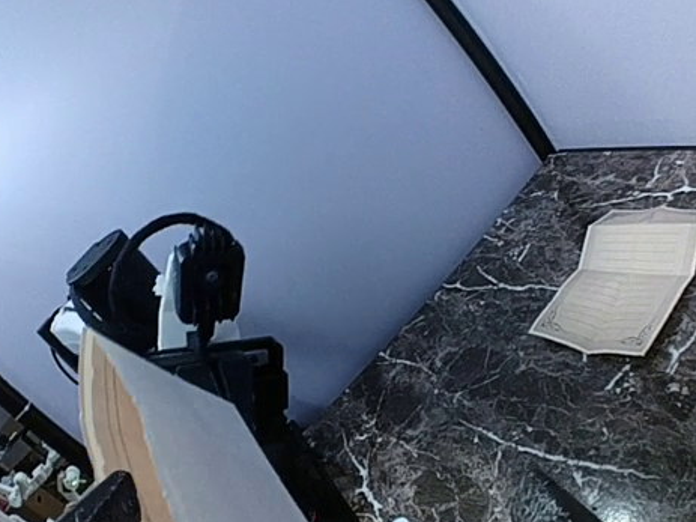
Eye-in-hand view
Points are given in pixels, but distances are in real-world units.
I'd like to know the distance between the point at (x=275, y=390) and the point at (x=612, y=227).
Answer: Close to 53.6 cm.
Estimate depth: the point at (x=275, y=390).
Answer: About 31.3 cm from the camera.
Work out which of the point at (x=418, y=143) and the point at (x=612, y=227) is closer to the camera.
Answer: Pretty sure it's the point at (x=612, y=227).
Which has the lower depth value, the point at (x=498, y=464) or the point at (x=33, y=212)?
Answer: Pretty sure it's the point at (x=498, y=464).
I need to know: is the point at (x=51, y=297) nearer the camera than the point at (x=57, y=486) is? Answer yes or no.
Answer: Yes
